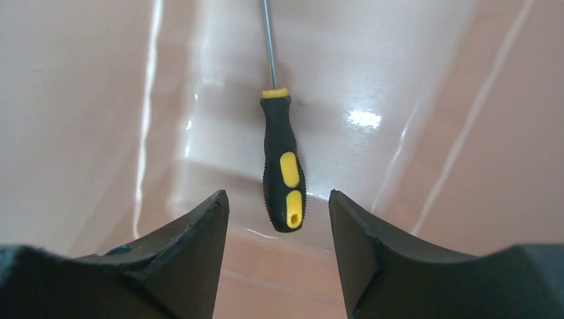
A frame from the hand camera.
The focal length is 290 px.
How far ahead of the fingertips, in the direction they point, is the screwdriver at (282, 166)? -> 42 millimeters along the approach axis.
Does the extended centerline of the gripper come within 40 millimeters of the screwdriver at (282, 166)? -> yep
